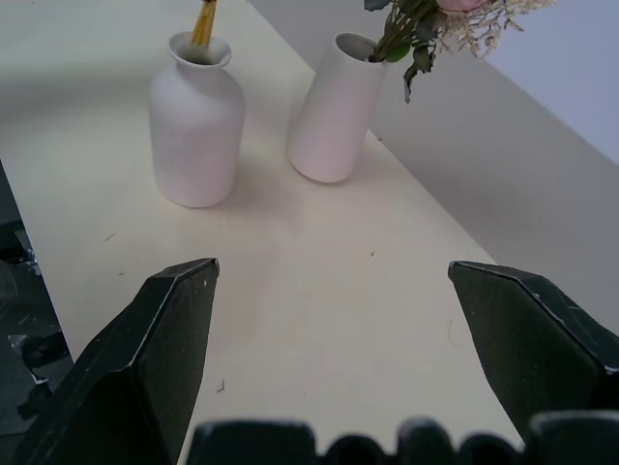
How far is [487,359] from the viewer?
0.284 ft

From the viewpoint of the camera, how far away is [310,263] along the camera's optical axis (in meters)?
0.368

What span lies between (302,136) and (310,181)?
5.5 cm

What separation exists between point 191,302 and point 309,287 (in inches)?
10.79

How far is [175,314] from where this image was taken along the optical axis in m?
0.072

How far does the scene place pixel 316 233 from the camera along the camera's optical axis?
392 mm

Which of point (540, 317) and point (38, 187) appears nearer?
point (540, 317)

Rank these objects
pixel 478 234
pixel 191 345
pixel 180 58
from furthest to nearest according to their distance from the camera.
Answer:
1. pixel 478 234
2. pixel 180 58
3. pixel 191 345

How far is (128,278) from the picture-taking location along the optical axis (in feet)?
1.006

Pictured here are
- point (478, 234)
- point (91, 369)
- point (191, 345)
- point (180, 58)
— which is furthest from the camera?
point (478, 234)

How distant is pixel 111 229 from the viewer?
32.9 centimetres

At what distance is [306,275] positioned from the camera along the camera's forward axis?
14.08 inches

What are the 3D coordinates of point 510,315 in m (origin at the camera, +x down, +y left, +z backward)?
(0.017, -0.042, -0.077)

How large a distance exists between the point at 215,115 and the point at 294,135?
137mm

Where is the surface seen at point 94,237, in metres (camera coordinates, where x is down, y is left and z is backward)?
(0.005, 0.177, -0.319)

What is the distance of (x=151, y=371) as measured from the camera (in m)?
0.061

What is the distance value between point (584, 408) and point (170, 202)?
0.351 meters

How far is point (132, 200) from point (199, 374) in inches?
11.89

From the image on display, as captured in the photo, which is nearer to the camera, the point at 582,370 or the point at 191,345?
the point at 582,370

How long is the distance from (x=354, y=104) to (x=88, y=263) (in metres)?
0.268

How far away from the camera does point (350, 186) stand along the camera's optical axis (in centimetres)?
44.9

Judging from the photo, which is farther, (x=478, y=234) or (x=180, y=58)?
(x=478, y=234)

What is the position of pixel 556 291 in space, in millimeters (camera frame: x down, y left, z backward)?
(11, -48, -71)
